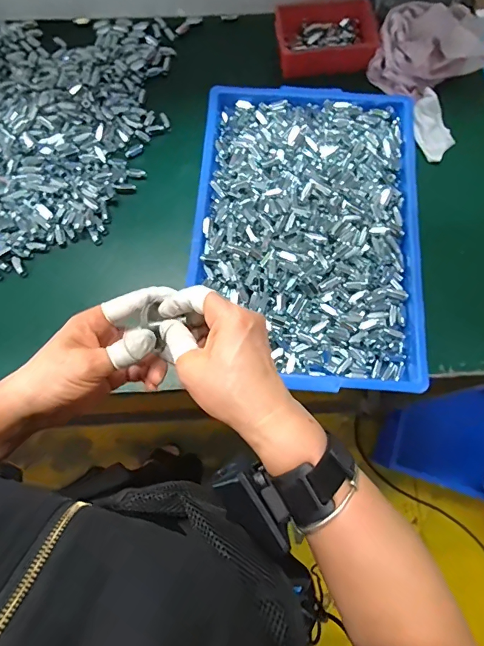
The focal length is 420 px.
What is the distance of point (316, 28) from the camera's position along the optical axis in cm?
65.7

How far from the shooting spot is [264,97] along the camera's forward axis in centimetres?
61.5

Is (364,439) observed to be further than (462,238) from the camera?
Yes

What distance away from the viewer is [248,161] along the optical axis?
0.582 metres

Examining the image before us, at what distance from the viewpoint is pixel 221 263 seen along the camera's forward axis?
0.527 metres

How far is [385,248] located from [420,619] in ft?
1.344

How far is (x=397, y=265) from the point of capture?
1.759 ft

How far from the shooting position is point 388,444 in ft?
3.751

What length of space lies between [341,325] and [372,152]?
256 millimetres

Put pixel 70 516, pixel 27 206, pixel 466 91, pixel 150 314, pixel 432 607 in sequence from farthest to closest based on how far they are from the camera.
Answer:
pixel 466 91, pixel 27 206, pixel 150 314, pixel 432 607, pixel 70 516

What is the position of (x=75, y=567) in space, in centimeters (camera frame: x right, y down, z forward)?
(-7.1, 10.4, 18.3)

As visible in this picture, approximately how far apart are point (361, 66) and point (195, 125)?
284mm

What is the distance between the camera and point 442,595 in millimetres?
252

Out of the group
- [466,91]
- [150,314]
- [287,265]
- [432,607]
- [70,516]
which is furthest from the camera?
[466,91]

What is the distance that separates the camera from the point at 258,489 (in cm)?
29.4

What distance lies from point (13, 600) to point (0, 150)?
59.4 centimetres

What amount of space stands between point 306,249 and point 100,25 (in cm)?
54.0

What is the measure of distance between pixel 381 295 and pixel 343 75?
1.292ft

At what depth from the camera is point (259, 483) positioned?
0.297 meters

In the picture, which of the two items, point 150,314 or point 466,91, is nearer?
point 150,314

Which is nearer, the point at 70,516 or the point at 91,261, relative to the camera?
the point at 70,516

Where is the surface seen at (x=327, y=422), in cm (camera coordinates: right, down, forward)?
(26.2, 30.6, 128.6)

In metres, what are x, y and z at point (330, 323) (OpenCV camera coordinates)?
(0.109, 0.001, 0.517)
